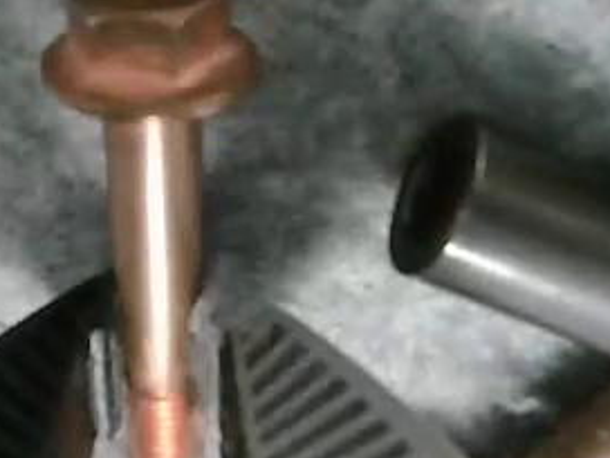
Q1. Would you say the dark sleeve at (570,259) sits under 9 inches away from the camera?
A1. yep

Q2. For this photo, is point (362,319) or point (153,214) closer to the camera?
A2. point (153,214)

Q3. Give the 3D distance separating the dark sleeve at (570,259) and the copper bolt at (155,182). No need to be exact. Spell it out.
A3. two inches

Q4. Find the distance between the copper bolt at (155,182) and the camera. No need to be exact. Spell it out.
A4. four inches

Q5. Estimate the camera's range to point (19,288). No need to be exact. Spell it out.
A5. five inches

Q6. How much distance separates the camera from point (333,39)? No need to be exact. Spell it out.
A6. four inches

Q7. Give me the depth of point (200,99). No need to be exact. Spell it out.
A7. four inches

